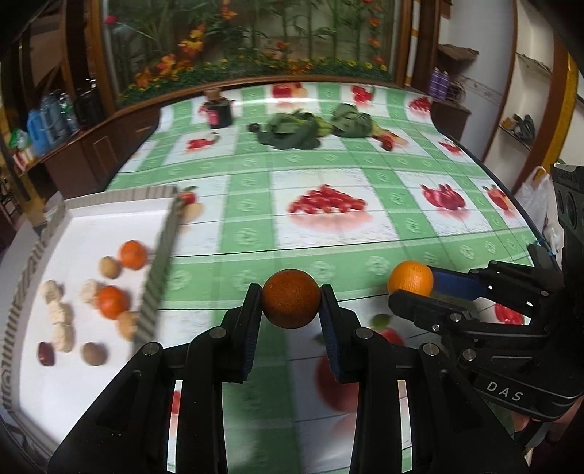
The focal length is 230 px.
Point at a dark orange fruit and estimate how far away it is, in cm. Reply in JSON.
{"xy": [291, 303], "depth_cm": 10.5}
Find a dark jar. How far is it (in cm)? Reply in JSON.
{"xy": [218, 111], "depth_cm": 41.3}
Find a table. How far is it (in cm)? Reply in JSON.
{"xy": [329, 255], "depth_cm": 21.9}
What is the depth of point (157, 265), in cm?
17.9
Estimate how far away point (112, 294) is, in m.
0.151
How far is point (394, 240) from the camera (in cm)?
23.2
